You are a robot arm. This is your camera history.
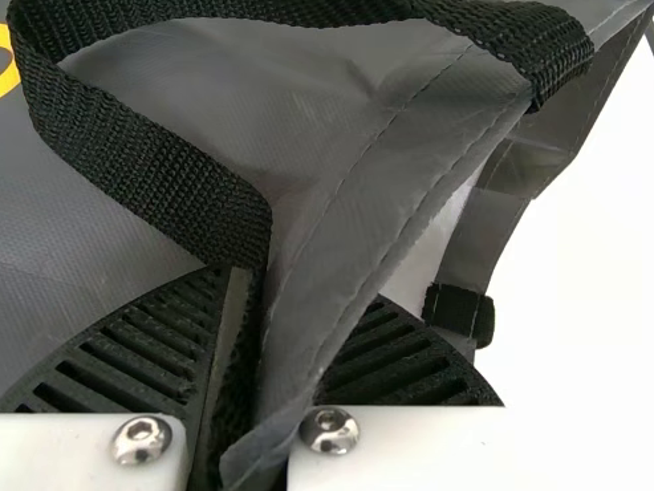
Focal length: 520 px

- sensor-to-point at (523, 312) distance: 15.1 inches.
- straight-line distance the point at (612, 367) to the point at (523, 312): 3.0 inches.
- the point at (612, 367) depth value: 15.2 inches.
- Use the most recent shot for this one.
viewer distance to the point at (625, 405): 14.9 inches.
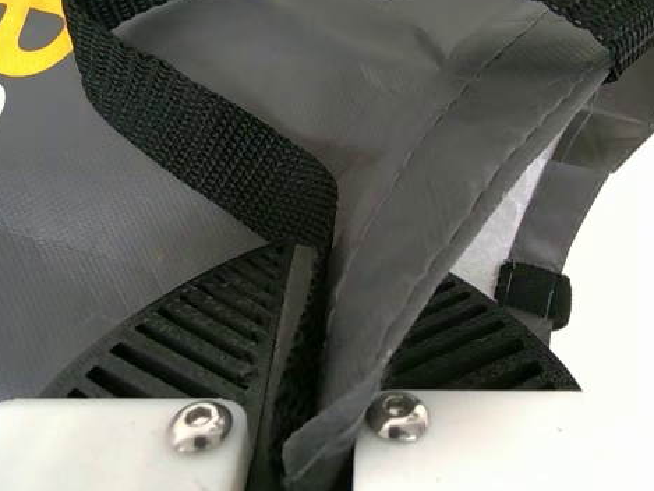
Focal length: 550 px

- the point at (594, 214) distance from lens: 14.9 inches.
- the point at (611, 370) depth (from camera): 13.9 inches.
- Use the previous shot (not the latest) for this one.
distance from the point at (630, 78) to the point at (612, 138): 2.8 inches.
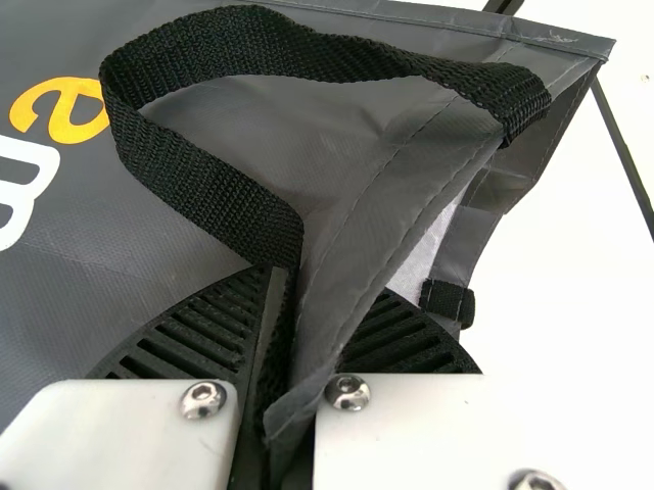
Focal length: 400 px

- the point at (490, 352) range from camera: 14.1 inches.
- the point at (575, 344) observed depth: 14.7 inches.
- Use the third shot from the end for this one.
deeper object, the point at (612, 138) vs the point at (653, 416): The point at (612, 138).
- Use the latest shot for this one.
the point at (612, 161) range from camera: 17.9 inches.
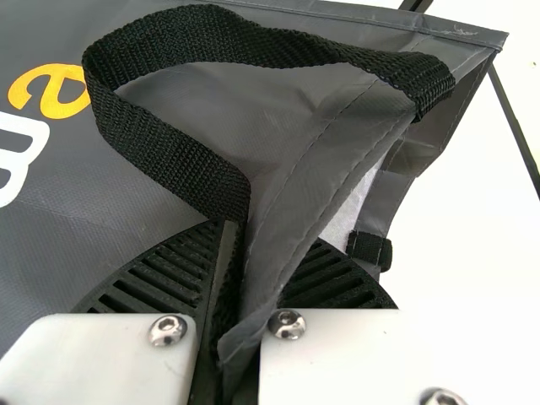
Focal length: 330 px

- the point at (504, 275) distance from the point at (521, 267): 1.1 inches.
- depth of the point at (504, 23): 20.9 inches.
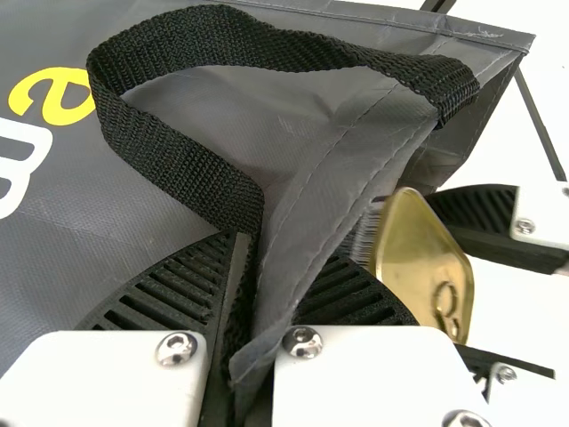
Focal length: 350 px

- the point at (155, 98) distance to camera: 8.3 inches.
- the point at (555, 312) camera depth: 14.9 inches.
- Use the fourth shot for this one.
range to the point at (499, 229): 15.9 inches.
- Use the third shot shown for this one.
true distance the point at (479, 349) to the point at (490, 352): 0.4 inches.
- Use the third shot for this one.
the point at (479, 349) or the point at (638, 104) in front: The point at (479, 349).
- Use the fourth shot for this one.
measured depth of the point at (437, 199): 15.8 inches.
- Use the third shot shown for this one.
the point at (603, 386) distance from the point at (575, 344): 1.7 inches.
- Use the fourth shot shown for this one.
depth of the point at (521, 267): 15.4 inches.
